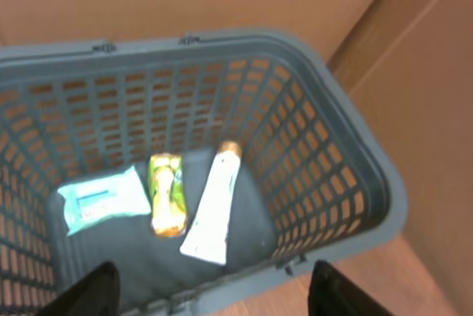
**Question:** Is the basket located at <48, 114> inside the sphere of radius 10 centimetres centered on the gripper fingertips?
**Answer:** Nope.

**Question:** Are the robot's fingers to the left of the teal wipes pack?
**Answer:** Nope.

**Question:** To get the basket located at <48, 114> to the teal wipes pack, which way does it have to go in the frame: down or up?
**Answer:** down

**Question:** Quick check: if the gripper pushes 50 centimetres straight ahead, do the fingertips go beyond the teal wipes pack?
**Answer:** Yep.

